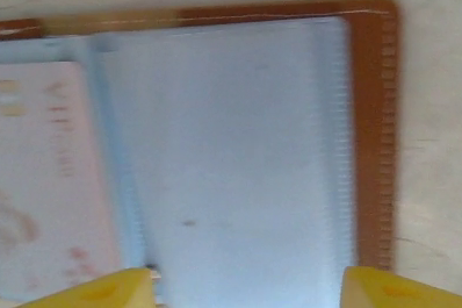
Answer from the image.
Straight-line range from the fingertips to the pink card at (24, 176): 9.0 centimeters.
